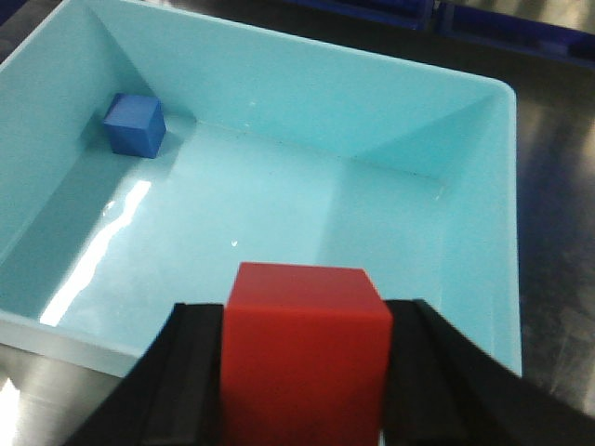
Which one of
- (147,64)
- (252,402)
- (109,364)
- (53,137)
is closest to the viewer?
(252,402)

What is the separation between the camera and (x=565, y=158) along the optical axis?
43.3 centimetres

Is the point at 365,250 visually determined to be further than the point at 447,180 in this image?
No

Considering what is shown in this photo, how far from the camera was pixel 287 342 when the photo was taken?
0.091 metres

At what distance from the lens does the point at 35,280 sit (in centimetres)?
31.1

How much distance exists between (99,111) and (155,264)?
0.147 metres

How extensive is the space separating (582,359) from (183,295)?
0.279 metres

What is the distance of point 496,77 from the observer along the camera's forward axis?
49.7 cm

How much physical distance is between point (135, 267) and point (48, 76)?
0.477 ft

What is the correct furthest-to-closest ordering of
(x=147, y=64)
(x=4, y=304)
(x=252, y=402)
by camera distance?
(x=147, y=64), (x=4, y=304), (x=252, y=402)

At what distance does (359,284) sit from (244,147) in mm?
305

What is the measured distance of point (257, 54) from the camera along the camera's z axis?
1.121ft

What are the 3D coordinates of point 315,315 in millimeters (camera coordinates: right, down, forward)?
(4, 21, 89)

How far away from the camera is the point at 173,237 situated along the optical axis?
1.118ft

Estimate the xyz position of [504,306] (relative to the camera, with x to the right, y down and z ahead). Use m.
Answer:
(0.104, 0.050, 0.231)

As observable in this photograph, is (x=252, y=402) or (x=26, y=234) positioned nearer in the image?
(x=252, y=402)

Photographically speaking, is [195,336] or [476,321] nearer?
[195,336]

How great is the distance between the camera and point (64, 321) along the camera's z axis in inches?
11.76

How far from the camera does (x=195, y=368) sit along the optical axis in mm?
84

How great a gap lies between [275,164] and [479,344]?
21.4cm

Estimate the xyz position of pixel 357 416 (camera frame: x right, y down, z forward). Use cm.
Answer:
(1.3, 4.4, 9.6)

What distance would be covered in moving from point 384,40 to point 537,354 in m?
0.359

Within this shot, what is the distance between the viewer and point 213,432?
0.082 metres
